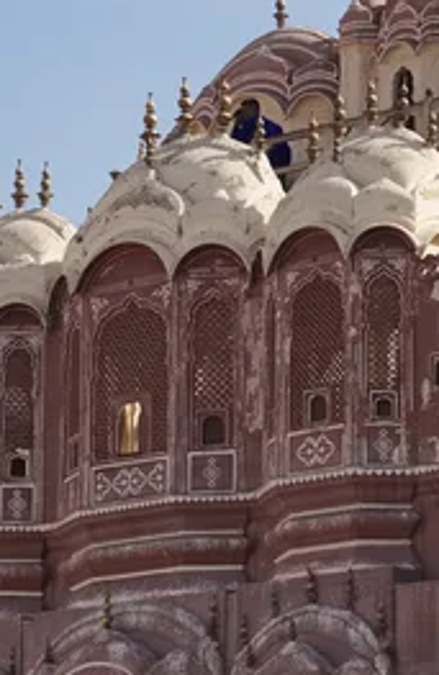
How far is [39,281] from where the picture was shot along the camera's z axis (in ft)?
107

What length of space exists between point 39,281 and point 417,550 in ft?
15.8

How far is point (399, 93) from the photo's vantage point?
3645 centimetres

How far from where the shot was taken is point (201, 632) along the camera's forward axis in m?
30.2

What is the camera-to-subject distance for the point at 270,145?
35833 millimetres

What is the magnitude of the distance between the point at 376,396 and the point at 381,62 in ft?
25.4

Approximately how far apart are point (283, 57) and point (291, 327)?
8.00 m

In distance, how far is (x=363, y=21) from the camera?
37.4 m

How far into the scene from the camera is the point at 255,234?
31311 mm

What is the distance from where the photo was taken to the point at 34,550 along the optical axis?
106 ft

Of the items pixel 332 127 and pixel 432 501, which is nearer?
pixel 432 501

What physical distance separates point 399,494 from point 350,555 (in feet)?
2.05

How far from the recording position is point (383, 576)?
29.2 m

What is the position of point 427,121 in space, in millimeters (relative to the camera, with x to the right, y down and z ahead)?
(1924, -1996, 34635)

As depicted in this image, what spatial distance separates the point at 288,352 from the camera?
30420 millimetres

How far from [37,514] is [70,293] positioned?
192 centimetres

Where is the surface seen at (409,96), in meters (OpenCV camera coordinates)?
(1.85, -2.35, 36.39)

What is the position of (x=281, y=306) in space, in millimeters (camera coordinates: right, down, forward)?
(502, -251, 30559)

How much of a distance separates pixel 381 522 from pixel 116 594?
2.65 meters
